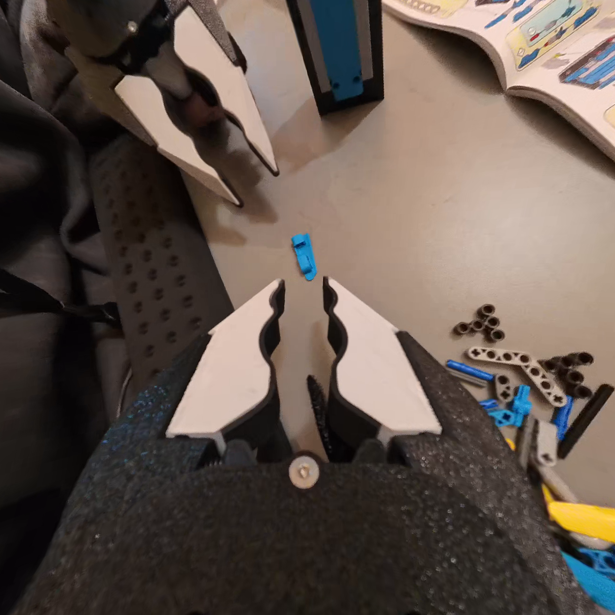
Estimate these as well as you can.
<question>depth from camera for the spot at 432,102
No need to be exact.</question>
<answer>The estimated depth of the spot at 432,102 from the camera is 20 centimetres.</answer>
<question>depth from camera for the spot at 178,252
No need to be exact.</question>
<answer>The estimated depth of the spot at 178,252 from the camera is 23 centimetres.</answer>
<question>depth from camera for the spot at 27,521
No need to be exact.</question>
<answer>The estimated depth of the spot at 27,521 from the camera is 18 centimetres.</answer>
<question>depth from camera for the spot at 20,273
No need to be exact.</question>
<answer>The estimated depth of the spot at 20,273 from the camera is 23 centimetres.</answer>
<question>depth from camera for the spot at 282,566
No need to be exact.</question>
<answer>The estimated depth of the spot at 282,566 from the camera is 4 centimetres.</answer>
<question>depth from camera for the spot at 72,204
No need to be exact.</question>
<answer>The estimated depth of the spot at 72,204 from the camera is 28 centimetres.</answer>
